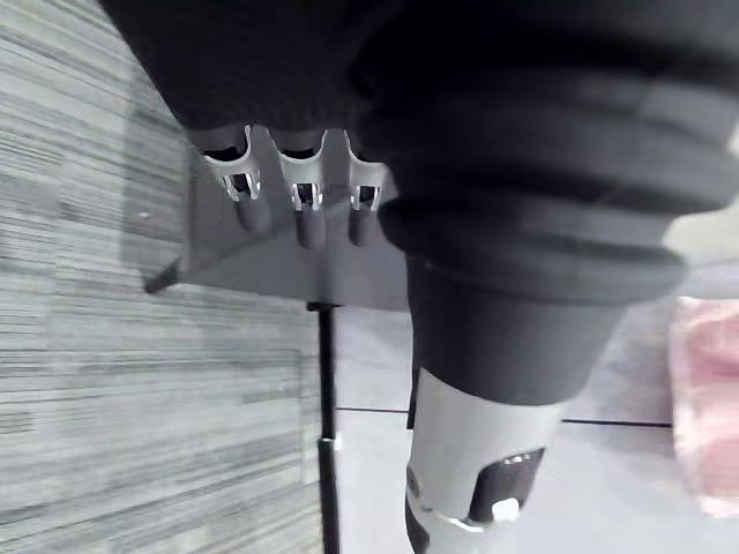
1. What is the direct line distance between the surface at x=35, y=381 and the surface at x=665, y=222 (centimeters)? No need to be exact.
~72 cm
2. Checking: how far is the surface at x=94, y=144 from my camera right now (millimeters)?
Around 599 mm.
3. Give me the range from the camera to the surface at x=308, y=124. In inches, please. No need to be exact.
Roughly 3 in from the viewpoint.
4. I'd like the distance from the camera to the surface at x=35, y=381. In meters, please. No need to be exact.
0.50 m from the camera.
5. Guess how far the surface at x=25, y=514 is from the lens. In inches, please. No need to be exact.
Its depth is about 18 in.
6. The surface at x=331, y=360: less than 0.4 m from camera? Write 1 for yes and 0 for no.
0
